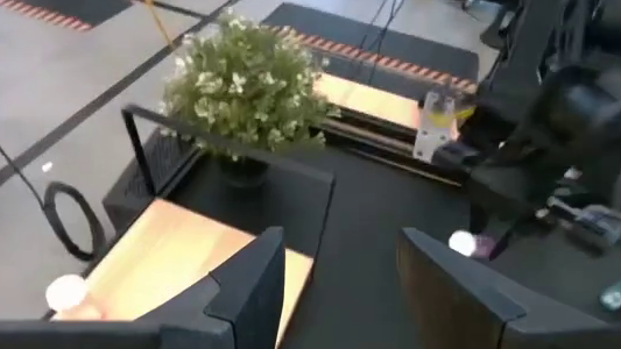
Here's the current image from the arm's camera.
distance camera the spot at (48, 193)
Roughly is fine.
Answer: approx. 113 centimeters
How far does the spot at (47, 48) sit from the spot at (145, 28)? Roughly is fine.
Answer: approx. 57 centimeters
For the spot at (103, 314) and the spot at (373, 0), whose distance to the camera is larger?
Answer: the spot at (373, 0)
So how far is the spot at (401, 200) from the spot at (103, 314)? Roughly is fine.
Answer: approx. 39 centimeters
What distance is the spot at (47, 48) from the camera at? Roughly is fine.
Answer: approx. 216 centimeters
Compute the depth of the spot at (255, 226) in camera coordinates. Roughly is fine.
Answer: approx. 48 centimeters
